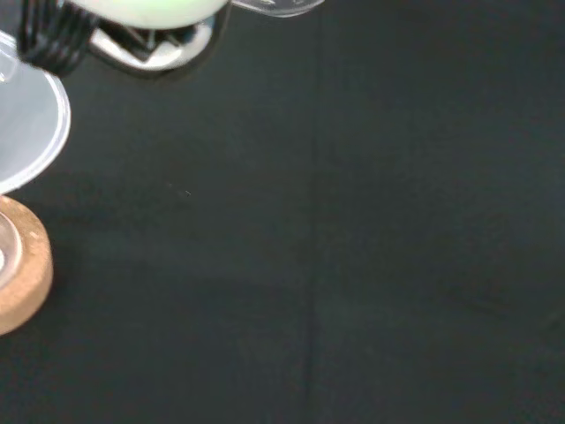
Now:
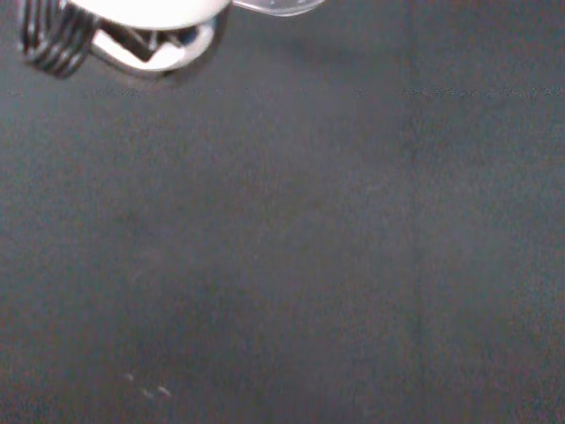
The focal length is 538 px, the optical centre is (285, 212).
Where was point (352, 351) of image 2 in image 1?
[284, 186]
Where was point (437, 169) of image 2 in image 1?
[330, 110]
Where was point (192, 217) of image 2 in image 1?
[198, 113]
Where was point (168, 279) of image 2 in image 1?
[187, 141]
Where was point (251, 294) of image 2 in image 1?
[232, 154]
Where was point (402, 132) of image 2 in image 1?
[313, 89]
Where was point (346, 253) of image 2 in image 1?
[282, 143]
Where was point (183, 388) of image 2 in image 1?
[198, 191]
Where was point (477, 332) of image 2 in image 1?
[343, 186]
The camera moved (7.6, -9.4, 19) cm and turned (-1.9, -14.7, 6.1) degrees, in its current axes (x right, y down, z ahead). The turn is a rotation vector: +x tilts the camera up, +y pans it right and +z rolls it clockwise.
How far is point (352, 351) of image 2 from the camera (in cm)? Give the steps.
Match in image 1: (284, 186)
Lens distortion: small
Without the rotation = (284, 186) rotated by (1.9, 14.7, -6.1) degrees = (421, 160)
Disparity in y = 160 - 351 = -191 px
Pixels from centre = 160 - 212 = -52 px
Depth = (focal length * move down - pixels from centre * move ahead) / disparity = (538 * (-9.4) - (-52) * 19) / (-191) = (-5057.2 - (-988)) / (-191) = -4069.2 / (-191) = 21.3 cm
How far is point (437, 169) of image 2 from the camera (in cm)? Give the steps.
Match in image 1: (330, 110)
Lens distortion: small
Without the rotation = (330, 110) rotated by (1.9, 14.7, -6.1) degrees = (463, 73)
Disparity in y = 73 - 169 = -96 px
Pixels from centre = 73 - 212 = -139 px
Depth = (focal length * move down - pixels from centre * move ahead) / disparity = (538 * (-9.4) - (-139) * 19) / (-96) = (-5057.2 - (-2641)) / (-96) = -2416.2 / (-96) = 25.2 cm
